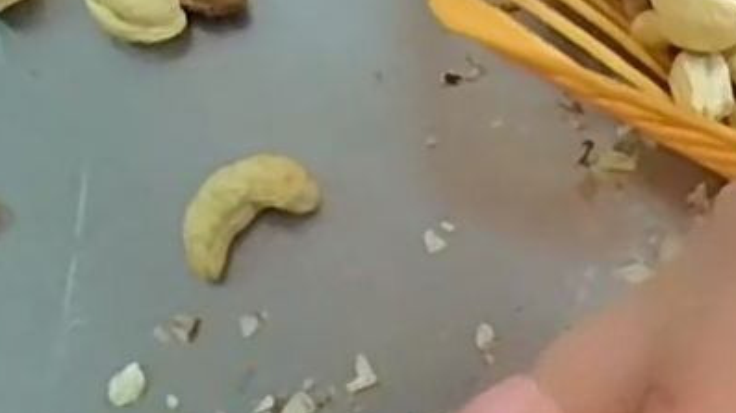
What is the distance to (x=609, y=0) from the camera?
0.213 metres

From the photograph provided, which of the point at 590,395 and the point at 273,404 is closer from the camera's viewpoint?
the point at 590,395

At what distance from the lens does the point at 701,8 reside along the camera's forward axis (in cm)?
19.8

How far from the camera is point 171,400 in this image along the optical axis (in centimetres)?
22.4

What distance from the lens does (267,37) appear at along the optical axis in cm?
24.1

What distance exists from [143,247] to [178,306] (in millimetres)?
14

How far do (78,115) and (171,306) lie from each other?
0.044 meters

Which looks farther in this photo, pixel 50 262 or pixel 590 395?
pixel 50 262

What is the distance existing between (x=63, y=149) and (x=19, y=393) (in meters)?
0.048

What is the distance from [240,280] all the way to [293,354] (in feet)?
0.059

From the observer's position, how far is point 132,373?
0.740ft

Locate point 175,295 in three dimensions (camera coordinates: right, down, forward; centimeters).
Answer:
(-3.7, 1.7, 22.8)

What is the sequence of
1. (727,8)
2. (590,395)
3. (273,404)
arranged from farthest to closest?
(273,404) → (727,8) → (590,395)

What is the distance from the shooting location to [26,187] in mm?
234

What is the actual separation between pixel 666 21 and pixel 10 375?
14.0cm

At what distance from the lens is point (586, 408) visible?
117 millimetres

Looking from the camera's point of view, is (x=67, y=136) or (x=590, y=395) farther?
(x=67, y=136)

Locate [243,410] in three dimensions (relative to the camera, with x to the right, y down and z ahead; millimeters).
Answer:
(-23, 39, 223)

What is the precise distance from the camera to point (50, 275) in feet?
0.756

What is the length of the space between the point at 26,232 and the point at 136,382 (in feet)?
0.122

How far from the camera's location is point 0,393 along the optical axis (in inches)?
8.87

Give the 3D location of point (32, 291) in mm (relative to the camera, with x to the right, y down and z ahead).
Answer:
(-64, 16, 230)

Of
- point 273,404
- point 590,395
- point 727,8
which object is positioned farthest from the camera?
point 273,404
